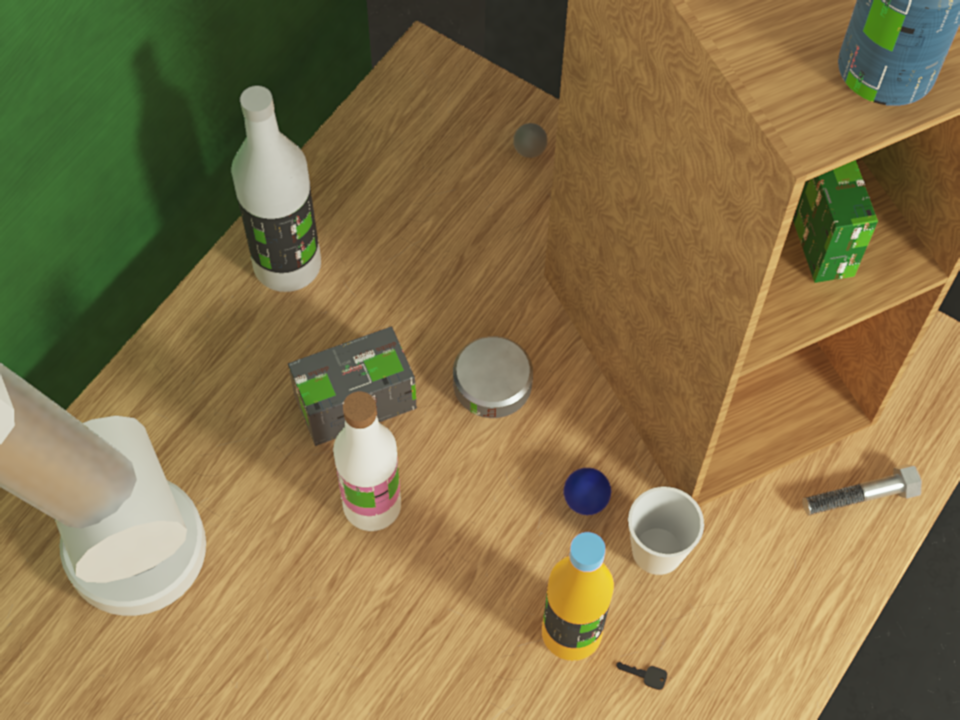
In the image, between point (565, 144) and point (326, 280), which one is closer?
point (565, 144)

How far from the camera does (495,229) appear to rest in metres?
1.810

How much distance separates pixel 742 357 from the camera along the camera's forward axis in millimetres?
1348

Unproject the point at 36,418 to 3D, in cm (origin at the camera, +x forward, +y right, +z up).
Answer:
(128.9, -35.7, -4.7)

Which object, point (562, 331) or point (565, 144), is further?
point (562, 331)

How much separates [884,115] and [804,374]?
2.029 feet

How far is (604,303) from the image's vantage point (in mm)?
1621

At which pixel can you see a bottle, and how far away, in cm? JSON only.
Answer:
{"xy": [275, 199], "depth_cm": 160.7}

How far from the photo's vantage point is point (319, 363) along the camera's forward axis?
1.644 m

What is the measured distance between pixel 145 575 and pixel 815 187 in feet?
2.442

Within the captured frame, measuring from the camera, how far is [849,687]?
98.28 inches

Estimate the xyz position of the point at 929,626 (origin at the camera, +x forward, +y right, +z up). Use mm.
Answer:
(2543, 714, -423)

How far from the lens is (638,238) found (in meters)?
1.451

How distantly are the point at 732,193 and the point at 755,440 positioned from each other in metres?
0.520

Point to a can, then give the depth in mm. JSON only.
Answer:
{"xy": [492, 377], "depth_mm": 1684}

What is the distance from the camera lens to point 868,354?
5.358ft

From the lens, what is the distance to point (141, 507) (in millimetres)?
1456

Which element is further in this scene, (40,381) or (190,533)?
(40,381)

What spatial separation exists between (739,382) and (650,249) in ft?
1.085
